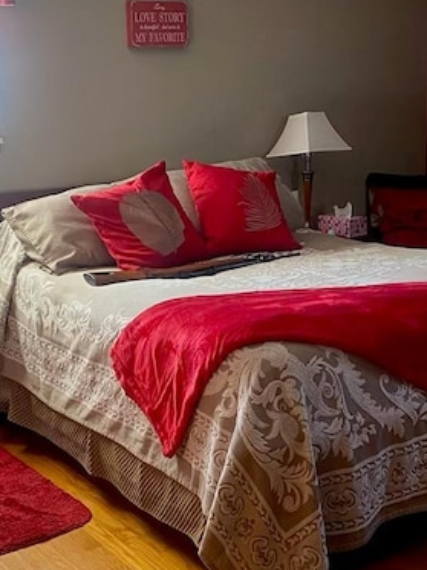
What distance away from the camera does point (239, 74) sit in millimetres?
4649

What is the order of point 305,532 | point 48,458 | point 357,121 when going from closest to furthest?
point 305,532 → point 48,458 → point 357,121

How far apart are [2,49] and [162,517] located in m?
2.20

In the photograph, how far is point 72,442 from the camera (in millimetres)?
3302

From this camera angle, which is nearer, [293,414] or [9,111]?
[293,414]

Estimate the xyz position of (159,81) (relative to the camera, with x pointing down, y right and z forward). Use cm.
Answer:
(-93, -25, 442)

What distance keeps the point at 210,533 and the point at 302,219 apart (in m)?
2.23

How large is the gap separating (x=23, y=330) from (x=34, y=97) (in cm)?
112

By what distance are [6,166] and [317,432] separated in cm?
219

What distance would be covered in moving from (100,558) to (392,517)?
0.85 meters

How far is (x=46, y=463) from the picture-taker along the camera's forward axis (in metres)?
3.47

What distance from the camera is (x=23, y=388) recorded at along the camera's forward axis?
3621 millimetres

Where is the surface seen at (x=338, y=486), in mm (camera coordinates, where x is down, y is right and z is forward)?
(525, 327, 2471)

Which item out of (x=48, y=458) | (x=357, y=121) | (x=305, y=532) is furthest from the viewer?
(x=357, y=121)

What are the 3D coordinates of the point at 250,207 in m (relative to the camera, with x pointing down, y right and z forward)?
(-0.31, 0.15, 3.89)

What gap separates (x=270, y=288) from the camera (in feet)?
10.1

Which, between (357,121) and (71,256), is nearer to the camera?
(71,256)

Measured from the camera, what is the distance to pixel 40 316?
3.42 m

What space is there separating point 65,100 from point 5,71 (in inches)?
11.5

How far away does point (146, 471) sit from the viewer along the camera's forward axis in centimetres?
286

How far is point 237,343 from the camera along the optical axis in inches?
97.4

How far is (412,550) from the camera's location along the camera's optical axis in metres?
2.76

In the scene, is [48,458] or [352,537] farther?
[48,458]
